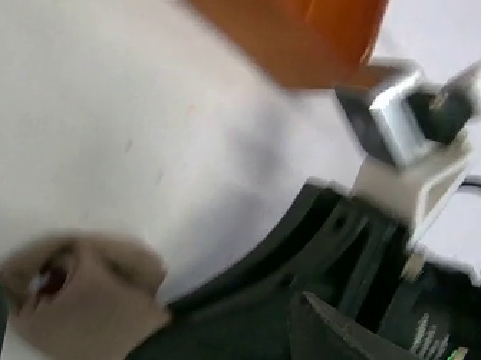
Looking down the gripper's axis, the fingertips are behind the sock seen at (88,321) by 0.035 metres.
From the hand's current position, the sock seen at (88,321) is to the left.
